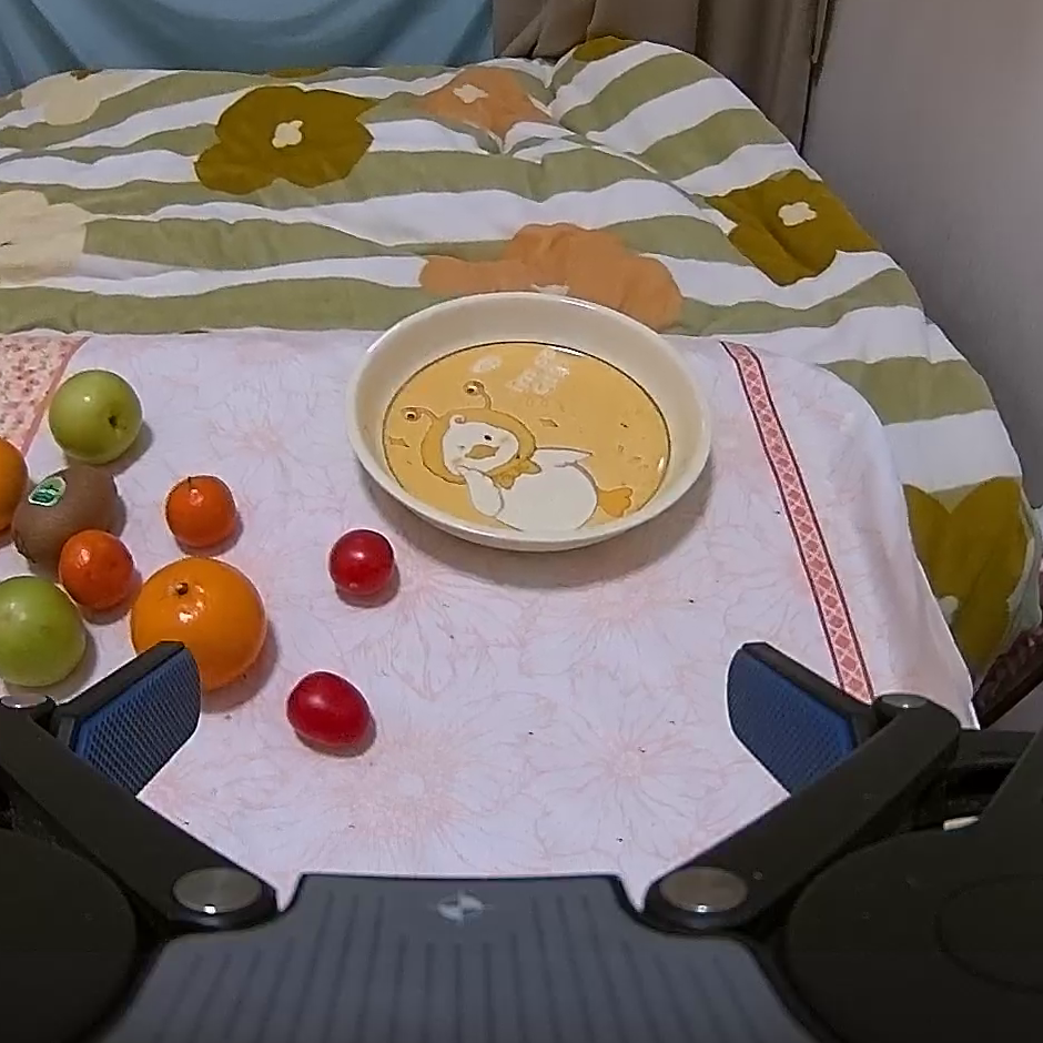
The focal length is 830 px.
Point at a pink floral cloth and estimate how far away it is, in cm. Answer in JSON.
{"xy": [557, 716], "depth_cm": 35.8}
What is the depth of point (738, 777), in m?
0.334
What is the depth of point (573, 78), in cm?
128.2
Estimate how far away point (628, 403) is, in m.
0.493
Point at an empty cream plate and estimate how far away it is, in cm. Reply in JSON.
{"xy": [690, 427], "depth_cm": 45.3}
